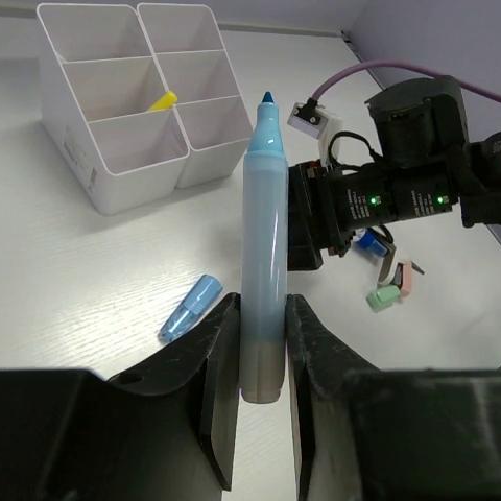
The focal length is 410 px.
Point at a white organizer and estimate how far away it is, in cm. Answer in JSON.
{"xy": [112, 60], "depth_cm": 38.7}
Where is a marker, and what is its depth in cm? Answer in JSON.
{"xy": [264, 167], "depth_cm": 13.0}
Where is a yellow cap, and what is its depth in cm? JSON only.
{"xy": [169, 98], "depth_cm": 41.7}
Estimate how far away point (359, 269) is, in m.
0.559
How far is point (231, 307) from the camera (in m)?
0.126
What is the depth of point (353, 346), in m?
0.490
